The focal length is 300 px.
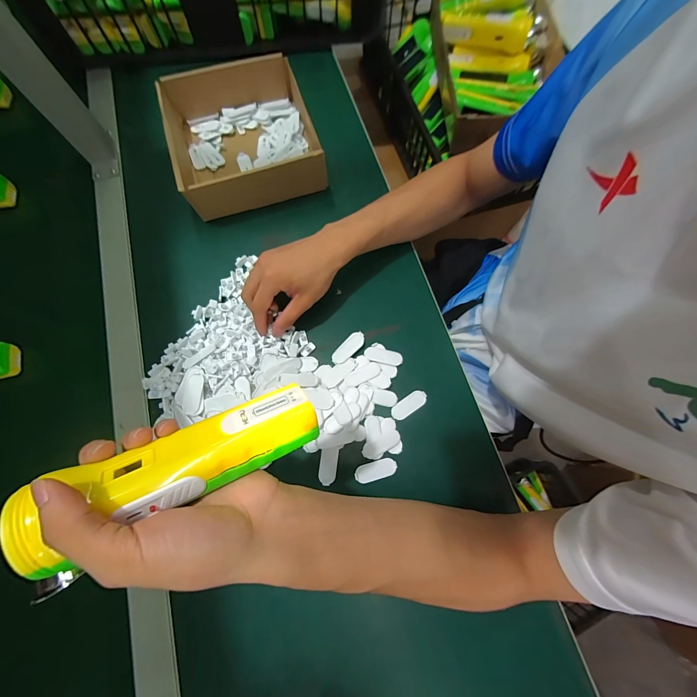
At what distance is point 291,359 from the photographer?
0.382 m

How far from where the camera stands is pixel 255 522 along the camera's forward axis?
6.92 inches

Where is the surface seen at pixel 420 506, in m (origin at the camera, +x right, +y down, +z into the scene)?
(0.064, 0.140, 0.267)

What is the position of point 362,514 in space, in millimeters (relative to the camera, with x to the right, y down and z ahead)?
(11, 124, 224)

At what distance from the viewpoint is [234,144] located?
490 millimetres

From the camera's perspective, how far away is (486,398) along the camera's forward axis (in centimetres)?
46.1

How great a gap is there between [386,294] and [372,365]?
10.6 centimetres

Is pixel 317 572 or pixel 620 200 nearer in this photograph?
pixel 317 572

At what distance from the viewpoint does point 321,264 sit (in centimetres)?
35.3

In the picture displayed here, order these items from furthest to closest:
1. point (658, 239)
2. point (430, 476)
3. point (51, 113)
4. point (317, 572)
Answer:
1. point (51, 113)
2. point (430, 476)
3. point (658, 239)
4. point (317, 572)

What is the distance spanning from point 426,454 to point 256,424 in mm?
241

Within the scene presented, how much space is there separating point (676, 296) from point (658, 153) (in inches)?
3.85

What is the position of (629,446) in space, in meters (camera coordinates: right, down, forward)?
(0.209, 0.073, 0.224)

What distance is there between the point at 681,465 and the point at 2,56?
0.751 m

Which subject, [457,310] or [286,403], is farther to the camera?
[457,310]

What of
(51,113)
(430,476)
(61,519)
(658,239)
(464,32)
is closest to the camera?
(61,519)

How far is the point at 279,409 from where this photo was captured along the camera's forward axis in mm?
205

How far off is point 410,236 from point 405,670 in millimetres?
520

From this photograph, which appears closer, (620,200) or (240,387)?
(620,200)

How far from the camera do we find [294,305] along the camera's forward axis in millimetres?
363

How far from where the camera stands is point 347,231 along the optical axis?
1.193ft

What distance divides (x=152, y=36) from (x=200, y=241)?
1.326 feet

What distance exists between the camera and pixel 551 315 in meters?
0.302
